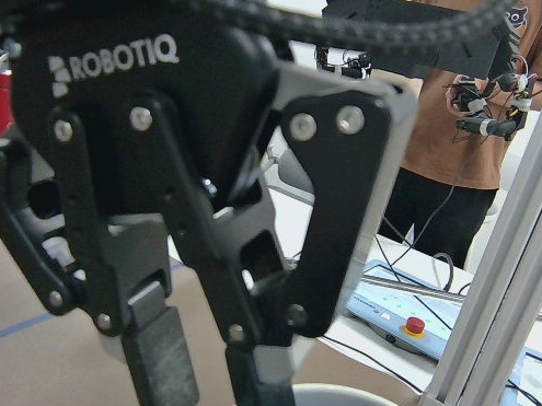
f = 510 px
The camera is separated from the spot at pixel x=118, y=378 by 0.49 metres.
Along the optical axis, the spot at pixel x=489, y=312 is offset behind the spot at pixel x=230, y=129 by 0.34 metres.
From the lens, the spot at pixel x=447, y=68 is about 1.05 metres away.
Of the spot at pixel x=149, y=178 and the spot at pixel x=473, y=103, the more remote from the camera is the spot at pixel x=473, y=103.
The spot at pixel x=473, y=103 and the spot at pixel x=230, y=129 are 1.40 metres apart.
The spot at pixel x=263, y=308 sits 0.14 metres from the camera.
The direct distance between the spot at pixel x=263, y=308 and the spot at pixel x=447, y=68 works out to 1.03 metres.
